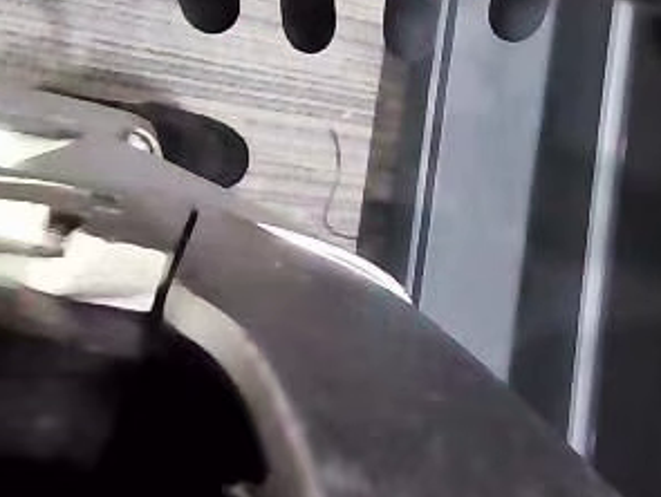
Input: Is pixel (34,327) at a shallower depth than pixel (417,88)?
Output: yep
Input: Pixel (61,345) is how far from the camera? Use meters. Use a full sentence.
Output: The estimated depth of pixel (61,345) from the camera is 0.082 m.
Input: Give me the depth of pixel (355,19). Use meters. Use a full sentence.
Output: Along the camera's viewing axis, pixel (355,19) is 0.618 m out.
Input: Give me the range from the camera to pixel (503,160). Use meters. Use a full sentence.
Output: The camera sees pixel (503,160) at a depth of 0.549 m.
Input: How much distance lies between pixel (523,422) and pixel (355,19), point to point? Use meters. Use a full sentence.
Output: Pixel (355,19) lies at a distance from pixel (523,422) of about 0.589 m.
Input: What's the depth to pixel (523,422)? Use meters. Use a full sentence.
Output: Pixel (523,422) has a depth from the camera of 0.076 m.
